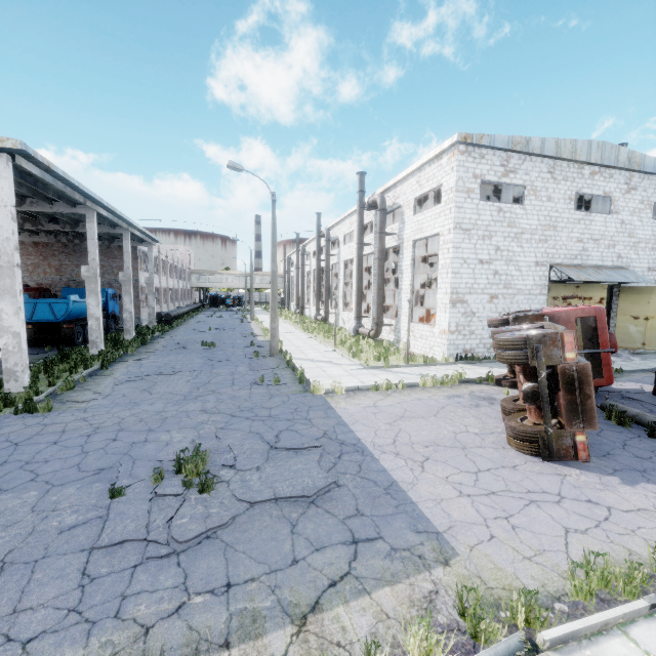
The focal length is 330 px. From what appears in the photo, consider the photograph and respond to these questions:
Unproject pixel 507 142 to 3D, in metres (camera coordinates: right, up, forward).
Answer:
(9.14, 9.40, 16.67)

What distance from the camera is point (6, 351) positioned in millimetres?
11227

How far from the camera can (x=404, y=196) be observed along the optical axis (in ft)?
70.0

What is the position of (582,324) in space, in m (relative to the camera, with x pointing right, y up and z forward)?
(10.10, 0.14, 13.01)

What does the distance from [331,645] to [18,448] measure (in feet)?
26.5

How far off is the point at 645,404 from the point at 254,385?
13550 millimetres

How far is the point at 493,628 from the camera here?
11.1 feet

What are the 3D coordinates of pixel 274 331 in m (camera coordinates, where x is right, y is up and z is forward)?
(-3.02, -0.20, 18.41)

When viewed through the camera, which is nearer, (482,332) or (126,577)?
(126,577)

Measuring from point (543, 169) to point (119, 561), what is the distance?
23.0 meters

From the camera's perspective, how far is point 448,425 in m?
8.97

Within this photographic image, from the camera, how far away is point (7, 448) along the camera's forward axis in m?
7.37

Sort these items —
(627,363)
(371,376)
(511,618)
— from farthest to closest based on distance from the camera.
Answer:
(627,363) > (371,376) > (511,618)

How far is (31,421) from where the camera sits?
29.1 ft

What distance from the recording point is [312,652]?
3.26 metres

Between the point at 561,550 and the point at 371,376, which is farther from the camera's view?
the point at 371,376

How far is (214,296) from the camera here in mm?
75250

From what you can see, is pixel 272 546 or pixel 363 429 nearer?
pixel 272 546

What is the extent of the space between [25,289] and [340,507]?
102ft

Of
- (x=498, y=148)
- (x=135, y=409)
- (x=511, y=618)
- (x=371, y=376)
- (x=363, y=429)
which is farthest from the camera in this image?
(x=498, y=148)

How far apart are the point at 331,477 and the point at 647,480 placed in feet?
20.3

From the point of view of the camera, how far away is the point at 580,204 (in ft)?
81.7

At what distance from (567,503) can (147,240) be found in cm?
3053
